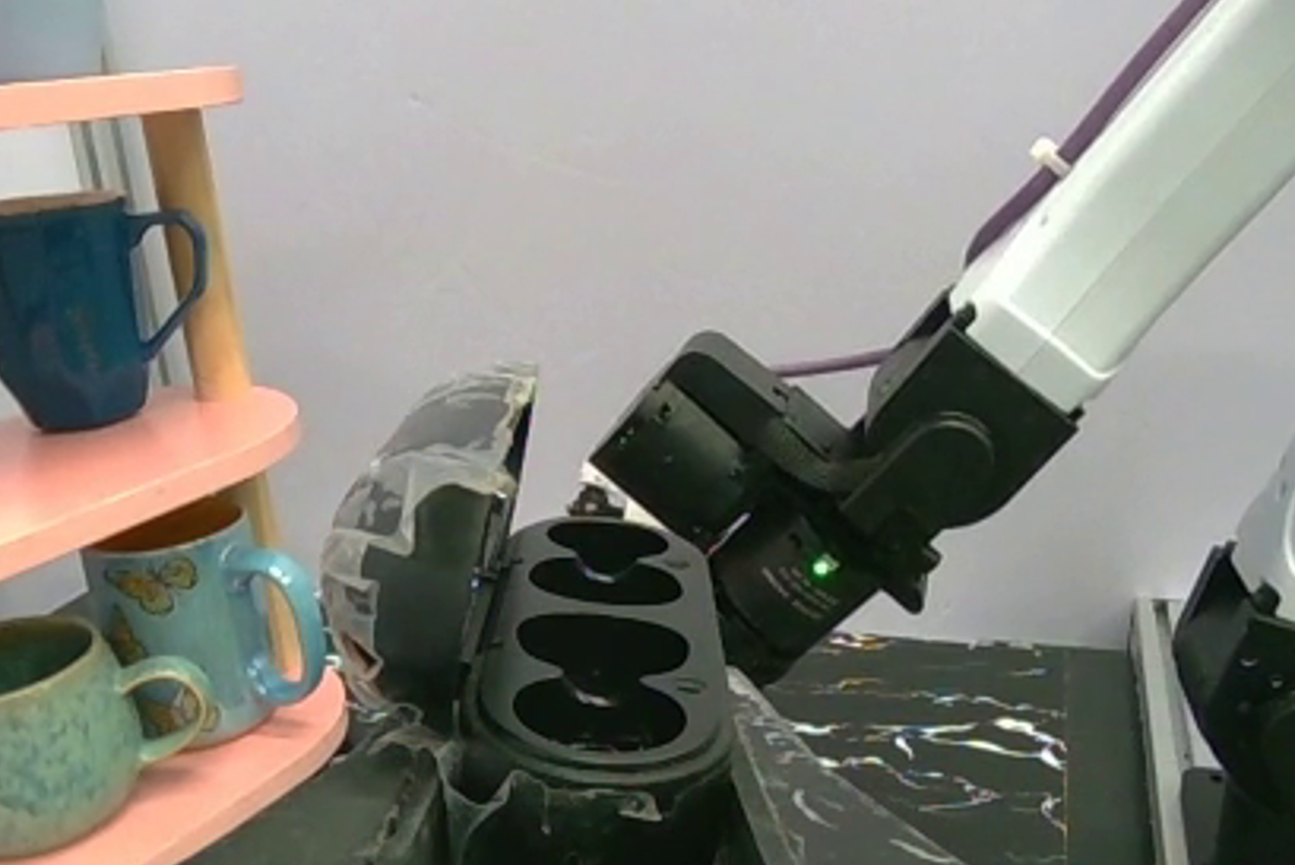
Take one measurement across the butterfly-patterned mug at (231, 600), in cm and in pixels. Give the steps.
Real size ≈ 9.4 cm
Edges: (134, 661), (292, 562)
Size in pixels = sqrt((292 - 134)^2 + (661 - 562)^2) = 186 px
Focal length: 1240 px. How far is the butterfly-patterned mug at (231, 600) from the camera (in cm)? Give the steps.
Depth = focal length * real size / size in pixels = 1240 * 9.4 / 186 = 62.7 cm
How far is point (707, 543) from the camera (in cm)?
47.4
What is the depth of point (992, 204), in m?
0.729
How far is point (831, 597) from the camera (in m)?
0.466
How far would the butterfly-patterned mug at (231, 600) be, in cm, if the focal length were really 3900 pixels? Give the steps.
Depth = focal length * real size / size in pixels = 3900 * 9.4 / 186 = 197.1 cm
